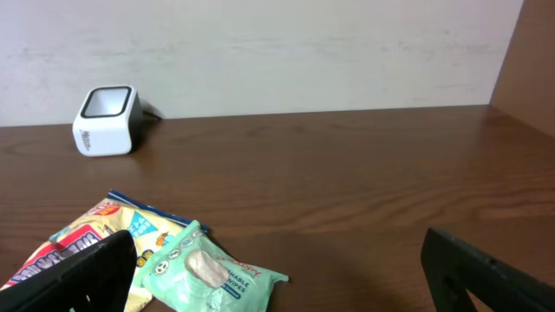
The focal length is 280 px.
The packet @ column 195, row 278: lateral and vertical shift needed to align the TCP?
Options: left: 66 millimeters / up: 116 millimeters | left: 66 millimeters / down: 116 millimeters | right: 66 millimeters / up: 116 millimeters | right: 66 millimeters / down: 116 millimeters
left: 66 millimeters / down: 116 millimeters
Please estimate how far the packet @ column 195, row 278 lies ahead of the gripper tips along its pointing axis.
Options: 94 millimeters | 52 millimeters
94 millimeters
